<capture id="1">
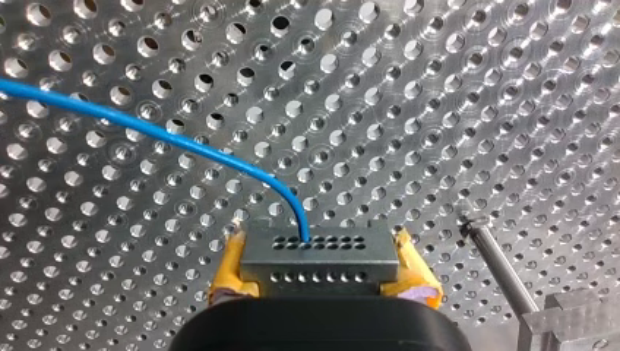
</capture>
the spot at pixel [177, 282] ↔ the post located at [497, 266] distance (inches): 7.6
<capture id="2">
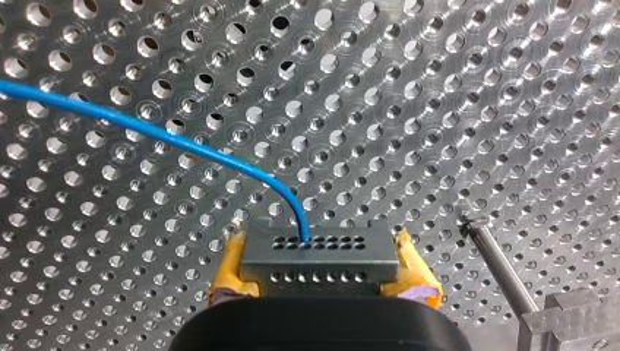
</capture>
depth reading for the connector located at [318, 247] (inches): 4.8
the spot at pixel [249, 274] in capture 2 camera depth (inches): 4.5
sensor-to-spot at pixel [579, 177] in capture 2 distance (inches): 10.3
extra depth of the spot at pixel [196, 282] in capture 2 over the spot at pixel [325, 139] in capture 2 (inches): 1.9
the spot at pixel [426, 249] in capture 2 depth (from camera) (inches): 11.2
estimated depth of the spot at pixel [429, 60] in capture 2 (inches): 8.4
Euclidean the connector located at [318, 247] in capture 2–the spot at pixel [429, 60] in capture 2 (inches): 5.2
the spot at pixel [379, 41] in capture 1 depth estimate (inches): 8.1
